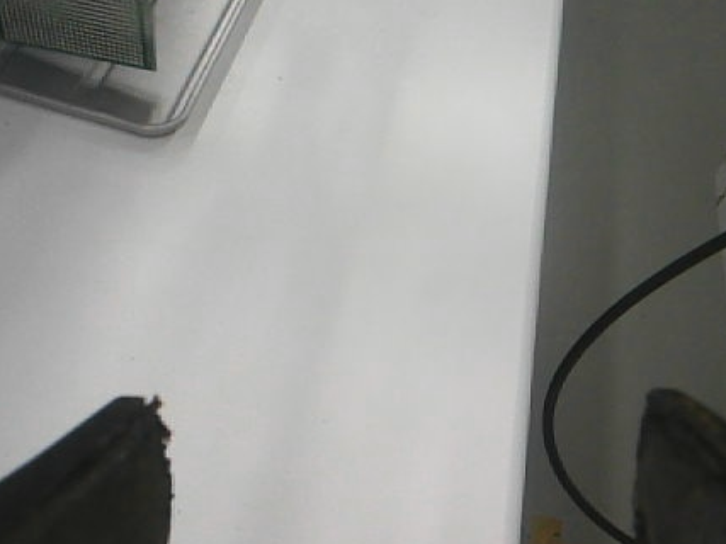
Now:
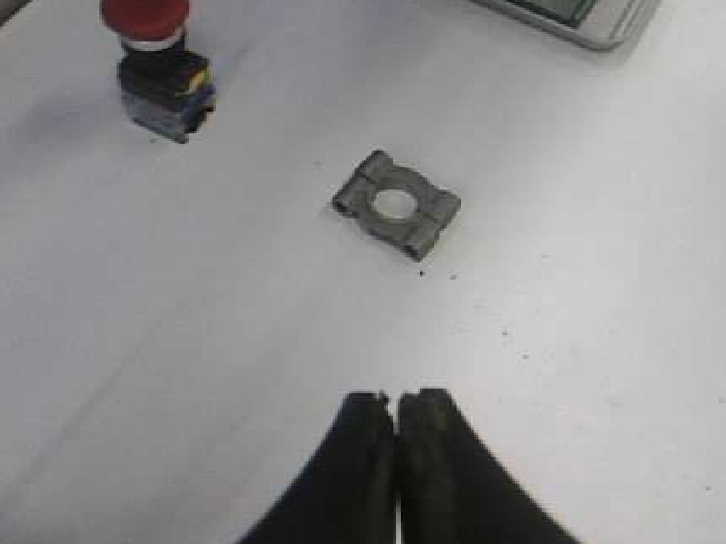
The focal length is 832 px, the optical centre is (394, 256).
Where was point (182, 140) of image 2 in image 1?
out of view
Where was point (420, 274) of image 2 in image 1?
out of view
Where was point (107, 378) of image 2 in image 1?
out of view
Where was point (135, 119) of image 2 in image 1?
out of view
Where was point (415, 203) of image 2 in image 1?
out of view
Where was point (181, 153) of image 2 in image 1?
out of view
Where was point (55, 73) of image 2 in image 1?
out of view
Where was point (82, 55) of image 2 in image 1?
out of view
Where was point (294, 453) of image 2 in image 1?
out of view
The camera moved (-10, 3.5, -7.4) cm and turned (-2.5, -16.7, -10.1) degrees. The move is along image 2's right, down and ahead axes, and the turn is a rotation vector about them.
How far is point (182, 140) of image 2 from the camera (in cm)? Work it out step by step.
Match in image 1: out of view, so can't triangulate
Estimated depth ≈ 42.2 cm
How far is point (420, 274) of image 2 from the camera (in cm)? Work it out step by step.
Match in image 1: out of view, so can't triangulate
Estimated depth ≈ 39.3 cm
